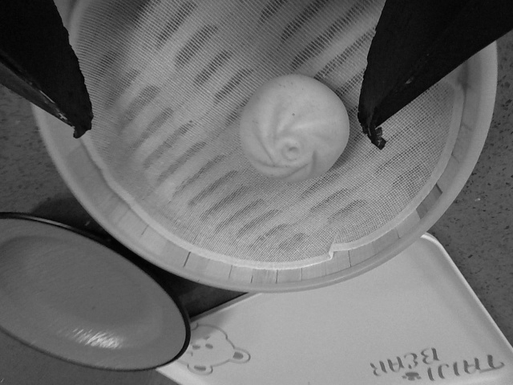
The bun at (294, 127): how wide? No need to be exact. around 54mm
